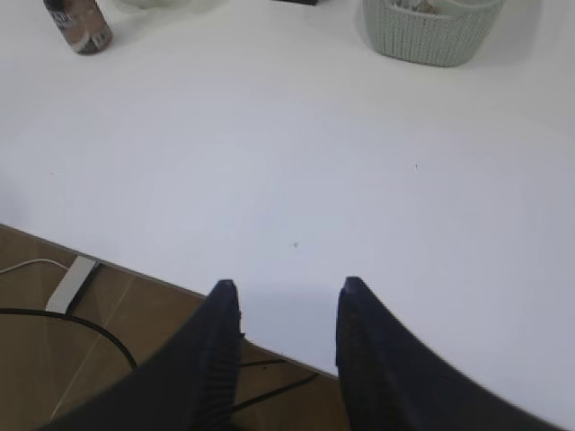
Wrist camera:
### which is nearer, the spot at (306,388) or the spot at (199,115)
Looks like the spot at (199,115).

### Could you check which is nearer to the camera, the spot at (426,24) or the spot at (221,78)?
The spot at (426,24), it seems.

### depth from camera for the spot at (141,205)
45.4 cm.

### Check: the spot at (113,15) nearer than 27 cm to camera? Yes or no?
no

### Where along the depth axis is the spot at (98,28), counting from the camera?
Approximately 57.7 cm.

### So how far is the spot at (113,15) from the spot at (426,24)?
Best guess: 44.0 cm.

